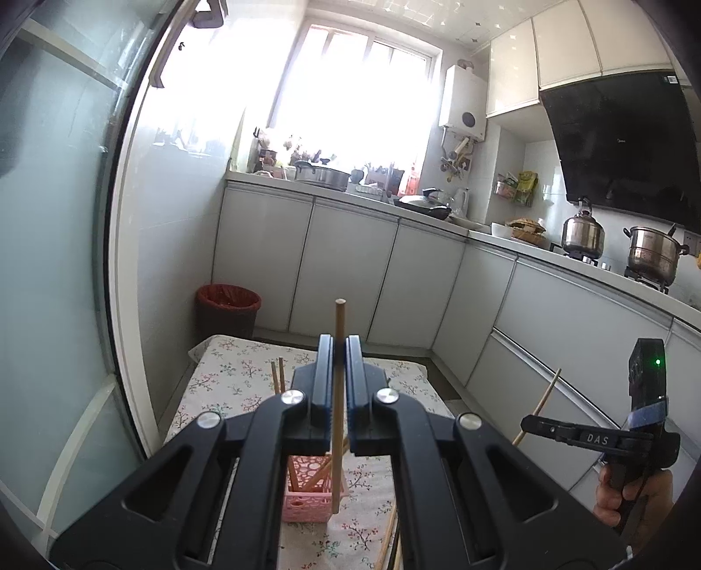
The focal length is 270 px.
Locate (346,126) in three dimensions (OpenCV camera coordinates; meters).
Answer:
(0.055, -1.017, 1.634)

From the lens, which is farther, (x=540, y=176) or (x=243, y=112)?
(x=540, y=176)

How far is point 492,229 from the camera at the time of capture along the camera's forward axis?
1109mm

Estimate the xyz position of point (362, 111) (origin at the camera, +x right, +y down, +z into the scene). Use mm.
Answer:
(163, -1143, 1621)

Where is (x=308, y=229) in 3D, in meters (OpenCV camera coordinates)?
(-0.129, -0.199, 1.145)

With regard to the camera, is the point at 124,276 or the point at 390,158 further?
the point at 390,158

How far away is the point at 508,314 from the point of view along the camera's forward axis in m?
0.923

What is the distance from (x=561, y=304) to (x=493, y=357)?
379mm

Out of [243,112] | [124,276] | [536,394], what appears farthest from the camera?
[243,112]

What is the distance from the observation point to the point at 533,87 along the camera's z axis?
89.0 centimetres

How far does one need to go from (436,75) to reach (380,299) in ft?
5.601

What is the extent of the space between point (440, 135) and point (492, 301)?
4.035 feet

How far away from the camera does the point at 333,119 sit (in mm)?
1616

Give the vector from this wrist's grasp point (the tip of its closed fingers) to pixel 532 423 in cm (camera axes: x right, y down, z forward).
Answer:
(18.5, 10.6, 4.7)

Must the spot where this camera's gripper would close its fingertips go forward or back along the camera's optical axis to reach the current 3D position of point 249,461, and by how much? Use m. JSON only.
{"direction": "back", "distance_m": 0.080}

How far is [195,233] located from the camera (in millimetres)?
827

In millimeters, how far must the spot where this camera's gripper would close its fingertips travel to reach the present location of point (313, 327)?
1170

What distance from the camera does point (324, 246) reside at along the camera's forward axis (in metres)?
1.175

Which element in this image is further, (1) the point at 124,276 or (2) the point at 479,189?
(2) the point at 479,189

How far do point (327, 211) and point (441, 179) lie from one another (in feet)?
3.449

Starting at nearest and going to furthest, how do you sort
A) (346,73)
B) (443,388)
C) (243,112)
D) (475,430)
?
(475,430)
(243,112)
(443,388)
(346,73)

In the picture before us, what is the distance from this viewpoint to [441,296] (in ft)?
4.397

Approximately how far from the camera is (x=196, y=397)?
1.406 feet

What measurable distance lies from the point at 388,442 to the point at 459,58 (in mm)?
2426

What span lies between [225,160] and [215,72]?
0.440 m

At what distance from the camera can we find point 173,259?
0.676 meters

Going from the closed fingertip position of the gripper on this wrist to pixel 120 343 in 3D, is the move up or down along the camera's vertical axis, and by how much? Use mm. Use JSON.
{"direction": "down", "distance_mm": 55}
